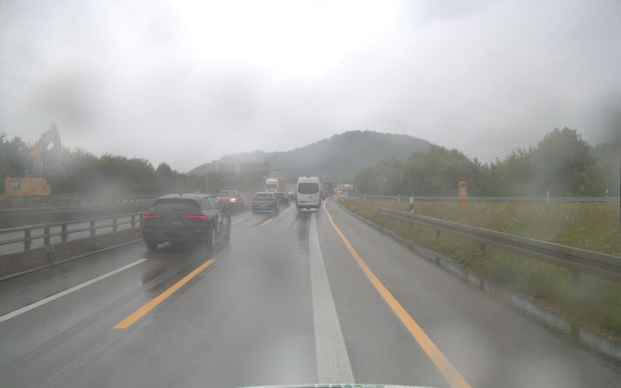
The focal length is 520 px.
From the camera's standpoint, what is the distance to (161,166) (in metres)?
12.6

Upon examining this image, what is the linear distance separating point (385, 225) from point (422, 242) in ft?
27.0

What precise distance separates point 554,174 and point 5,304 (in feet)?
171

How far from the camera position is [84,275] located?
37.9 feet

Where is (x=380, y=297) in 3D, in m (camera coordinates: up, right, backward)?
(-1.49, 0.96, -7.67)

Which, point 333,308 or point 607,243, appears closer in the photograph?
point 333,308

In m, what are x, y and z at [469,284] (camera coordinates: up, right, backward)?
(-1.51, 2.59, -8.78)

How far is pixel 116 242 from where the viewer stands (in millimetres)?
14469

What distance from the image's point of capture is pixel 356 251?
13758 millimetres

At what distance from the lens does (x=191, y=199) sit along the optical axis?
12846 millimetres

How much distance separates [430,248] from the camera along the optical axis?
48.7 ft

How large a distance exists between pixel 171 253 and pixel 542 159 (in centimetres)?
4957

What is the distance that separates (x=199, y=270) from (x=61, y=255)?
326 centimetres

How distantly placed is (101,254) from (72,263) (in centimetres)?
155

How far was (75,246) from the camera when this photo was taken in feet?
38.2

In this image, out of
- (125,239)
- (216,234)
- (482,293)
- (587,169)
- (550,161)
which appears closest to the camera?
(482,293)

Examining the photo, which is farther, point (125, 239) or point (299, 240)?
point (299, 240)

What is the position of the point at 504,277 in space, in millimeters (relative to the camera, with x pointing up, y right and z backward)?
(-1495, 3410, -9414)

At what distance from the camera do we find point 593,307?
683 cm

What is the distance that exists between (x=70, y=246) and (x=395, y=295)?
24.9 ft

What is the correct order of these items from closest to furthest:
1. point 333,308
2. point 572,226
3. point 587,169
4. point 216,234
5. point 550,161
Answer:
1. point 333,308
2. point 216,234
3. point 572,226
4. point 587,169
5. point 550,161

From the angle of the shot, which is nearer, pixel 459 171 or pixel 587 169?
pixel 587 169

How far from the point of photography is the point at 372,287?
8417 millimetres
